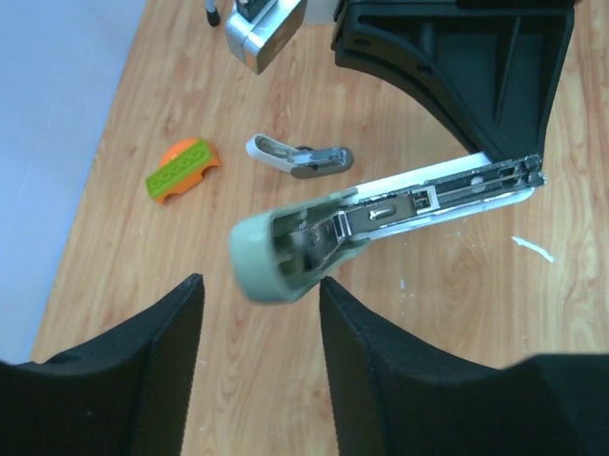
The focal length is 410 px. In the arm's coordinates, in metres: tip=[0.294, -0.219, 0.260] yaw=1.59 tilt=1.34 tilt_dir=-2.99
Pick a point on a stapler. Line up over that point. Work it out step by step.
Stapler: at (469, 52)
Where the gripper would land: (406, 363)
Error right in the image ≈ 0.086 m
Error up in the image ≈ 0.118 m
Image right, in the arm's axes = (cos(yaw), sin(yaw)) = (cos(1.59), sin(1.59)) = (-0.019, 1.000)
Image up, in the arm's axes = (-sin(yaw), cos(yaw)) = (-1.000, -0.019)
Move = error right · image right + error up · image up = 0.086 · (-0.019, 1.000) + 0.118 · (-1.000, -0.019) = (-0.120, 0.084) m
Goal = tip + move = (0.294, -0.219) + (-0.120, 0.084) = (0.174, -0.135) m
Distance to move = √((-0.120)² + 0.084²) = 0.146 m
Lined up before moving (within 0.02 m)? 0.146 ≥ 0.02, so no
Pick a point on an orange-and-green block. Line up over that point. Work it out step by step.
Orange-and-green block: at (191, 156)
Where the gripper would land: (406, 363)
Error right in the image ≈ -0.219 m
Error up in the image ≈ 0.252 m
Image right, in the arm's axes = (cos(yaw), sin(yaw)) = (cos(1.59), sin(1.59)) = (-0.019, 1.000)
Image up, in the arm's axes = (-sin(yaw), cos(yaw)) = (-1.000, -0.019)
Move = error right · image right + error up · image up = -0.219 · (-0.019, 1.000) + 0.252 · (-1.000, -0.019) = (-0.248, -0.224) m
Goal = tip + move = (0.294, -0.219) + (-0.248, -0.224) = (0.046, -0.443) m
Distance to move = √((-0.248)² + (-0.224)²) = 0.334 m
Lined up before moving (within 0.02 m)? 0.334 ≥ 0.02, so no
